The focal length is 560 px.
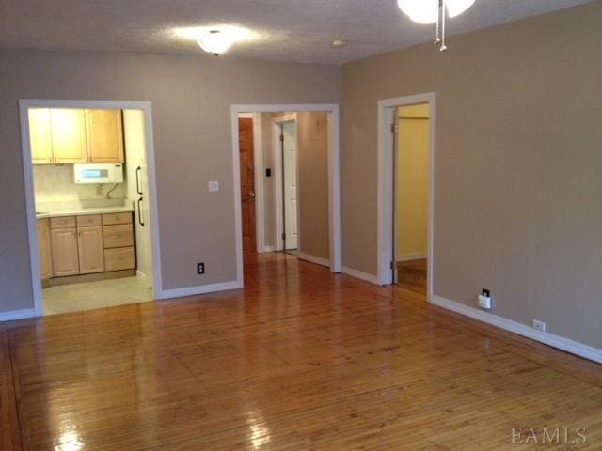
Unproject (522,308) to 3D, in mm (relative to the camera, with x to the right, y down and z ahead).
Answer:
(1777, 668, 4508)

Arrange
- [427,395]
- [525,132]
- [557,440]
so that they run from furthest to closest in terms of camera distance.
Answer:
[525,132]
[427,395]
[557,440]

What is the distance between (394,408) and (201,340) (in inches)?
73.4

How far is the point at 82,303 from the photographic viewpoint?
5.82 meters

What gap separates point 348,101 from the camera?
6.51 meters

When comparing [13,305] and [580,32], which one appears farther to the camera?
[13,305]

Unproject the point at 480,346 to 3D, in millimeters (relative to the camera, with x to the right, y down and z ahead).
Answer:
(1380, 931, 4328)

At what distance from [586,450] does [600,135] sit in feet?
6.78

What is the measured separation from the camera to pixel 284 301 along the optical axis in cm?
575

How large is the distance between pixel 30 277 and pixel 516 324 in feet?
14.3

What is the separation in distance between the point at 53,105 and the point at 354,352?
3.52 m

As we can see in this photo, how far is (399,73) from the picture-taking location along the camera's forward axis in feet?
18.6

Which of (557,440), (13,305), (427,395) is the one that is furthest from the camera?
(13,305)

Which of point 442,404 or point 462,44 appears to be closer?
point 442,404

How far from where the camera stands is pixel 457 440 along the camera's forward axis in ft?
9.67

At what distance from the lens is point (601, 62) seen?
12.3 feet

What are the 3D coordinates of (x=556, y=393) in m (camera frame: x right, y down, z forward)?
(1.58, 1.04, 3.48)

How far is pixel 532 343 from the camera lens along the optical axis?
4.34 m

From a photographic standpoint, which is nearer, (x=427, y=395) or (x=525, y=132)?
(x=427, y=395)

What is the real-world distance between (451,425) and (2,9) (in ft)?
12.6

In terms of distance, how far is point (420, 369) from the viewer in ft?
12.8

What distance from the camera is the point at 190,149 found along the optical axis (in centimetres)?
585

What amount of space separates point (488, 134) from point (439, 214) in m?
0.93
